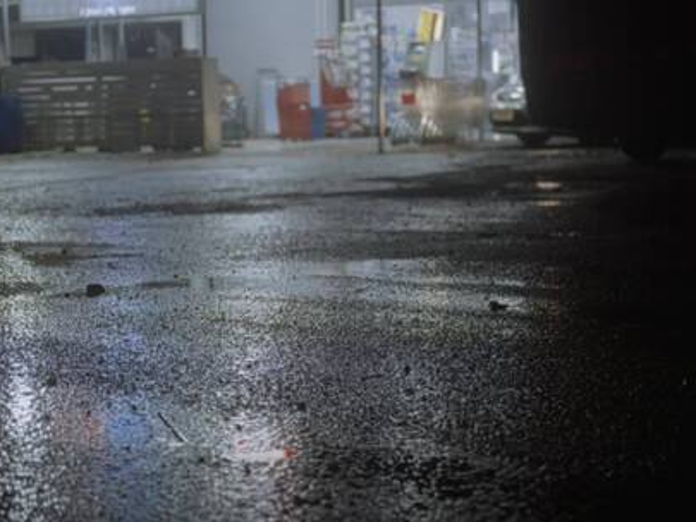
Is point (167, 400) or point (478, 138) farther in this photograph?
point (478, 138)

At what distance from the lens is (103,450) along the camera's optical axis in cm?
281

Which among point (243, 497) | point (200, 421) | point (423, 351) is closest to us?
point (243, 497)

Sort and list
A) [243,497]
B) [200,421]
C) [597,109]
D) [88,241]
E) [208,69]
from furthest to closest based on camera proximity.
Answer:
1. [208,69]
2. [597,109]
3. [88,241]
4. [200,421]
5. [243,497]

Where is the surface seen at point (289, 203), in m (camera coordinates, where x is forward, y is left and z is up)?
(9.60, 0.47, 0.47)

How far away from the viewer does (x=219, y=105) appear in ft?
69.3

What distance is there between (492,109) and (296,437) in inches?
706

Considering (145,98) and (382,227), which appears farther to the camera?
(145,98)

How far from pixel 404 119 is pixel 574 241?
16.1 m

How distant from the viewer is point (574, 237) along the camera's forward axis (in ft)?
23.1

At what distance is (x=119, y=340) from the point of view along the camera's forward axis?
13.5ft

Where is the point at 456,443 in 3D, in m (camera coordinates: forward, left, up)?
(2.87, -0.26, -0.44)

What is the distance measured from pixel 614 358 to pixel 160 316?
1762 millimetres

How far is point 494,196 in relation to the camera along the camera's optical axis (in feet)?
32.7

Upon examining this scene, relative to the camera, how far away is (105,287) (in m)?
5.32

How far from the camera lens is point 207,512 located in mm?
2380

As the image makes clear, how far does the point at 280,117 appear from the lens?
87.9ft

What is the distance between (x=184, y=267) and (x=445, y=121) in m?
17.1

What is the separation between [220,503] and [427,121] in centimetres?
2039

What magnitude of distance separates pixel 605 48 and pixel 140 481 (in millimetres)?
10828

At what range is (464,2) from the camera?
30429 millimetres

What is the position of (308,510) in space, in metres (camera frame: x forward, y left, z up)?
(2.39, 0.08, -0.50)

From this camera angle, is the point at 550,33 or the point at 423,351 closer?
the point at 423,351
